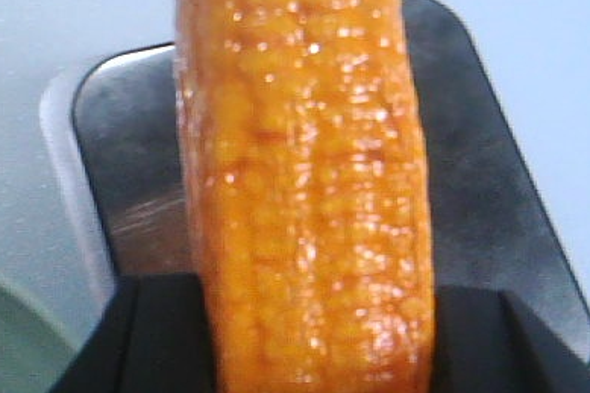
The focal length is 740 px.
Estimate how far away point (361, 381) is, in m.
0.09
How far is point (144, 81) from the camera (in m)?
0.22
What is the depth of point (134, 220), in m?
0.20
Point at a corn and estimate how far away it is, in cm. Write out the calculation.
Pixel: (301, 135)
Edges: (189, 210), (426, 185)
Apparent size = sqrt((426 - 189)**2 + (210 - 185)**2) = 238 px
Real size ~ 3.3 cm
Distance = focal length * real size / apparent size = 740 * 3.3 / 238 = 10.3 cm
